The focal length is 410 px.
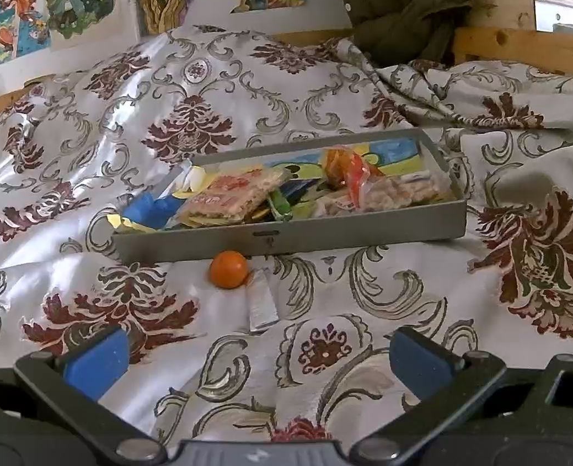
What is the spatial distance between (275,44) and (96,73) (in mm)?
425

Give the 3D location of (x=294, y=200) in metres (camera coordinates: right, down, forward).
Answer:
(0.010, -0.038, 0.479)

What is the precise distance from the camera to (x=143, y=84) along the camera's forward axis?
2.527ft

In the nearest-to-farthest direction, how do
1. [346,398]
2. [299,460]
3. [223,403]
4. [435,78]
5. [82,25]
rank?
[299,460]
[346,398]
[223,403]
[435,78]
[82,25]

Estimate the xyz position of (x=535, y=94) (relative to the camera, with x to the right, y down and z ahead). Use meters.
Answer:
(0.321, -0.174, 0.432)

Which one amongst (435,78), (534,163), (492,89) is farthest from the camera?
(435,78)

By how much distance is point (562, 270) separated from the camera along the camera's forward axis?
0.924ft

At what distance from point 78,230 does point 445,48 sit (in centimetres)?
76.5

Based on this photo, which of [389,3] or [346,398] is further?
[389,3]

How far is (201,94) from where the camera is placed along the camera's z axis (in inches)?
30.06

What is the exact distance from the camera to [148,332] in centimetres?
32.3

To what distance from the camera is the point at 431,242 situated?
35.9cm

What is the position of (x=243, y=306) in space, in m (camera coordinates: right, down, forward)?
(-0.036, 0.062, 0.342)

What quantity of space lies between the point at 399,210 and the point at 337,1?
1.090 metres

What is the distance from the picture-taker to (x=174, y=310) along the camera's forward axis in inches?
13.61

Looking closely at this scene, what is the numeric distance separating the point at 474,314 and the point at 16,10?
1.527 meters

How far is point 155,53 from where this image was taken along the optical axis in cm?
84.0

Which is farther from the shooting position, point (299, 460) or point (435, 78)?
point (435, 78)

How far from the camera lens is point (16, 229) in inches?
16.77

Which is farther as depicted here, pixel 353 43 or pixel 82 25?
pixel 82 25

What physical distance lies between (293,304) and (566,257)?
23.8 centimetres

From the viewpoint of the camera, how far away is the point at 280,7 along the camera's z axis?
115.3 centimetres

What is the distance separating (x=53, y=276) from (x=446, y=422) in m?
0.395
